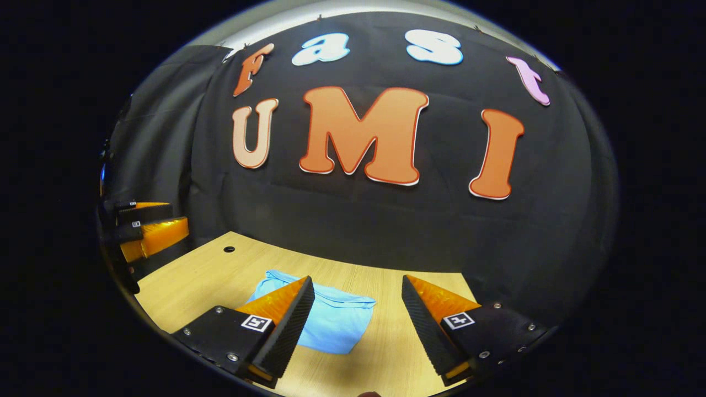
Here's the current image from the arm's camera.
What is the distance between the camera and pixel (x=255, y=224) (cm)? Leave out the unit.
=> 66
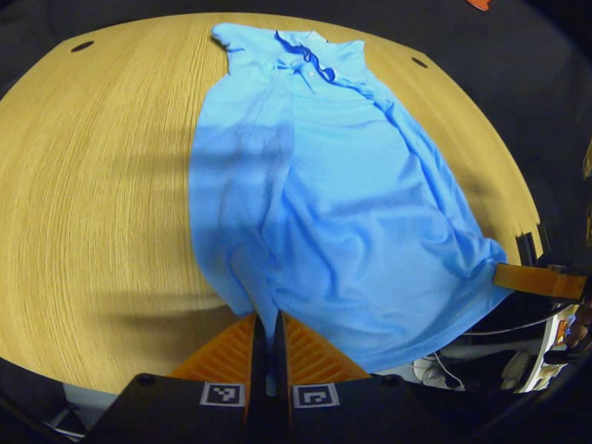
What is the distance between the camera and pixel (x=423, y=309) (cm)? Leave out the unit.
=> 20
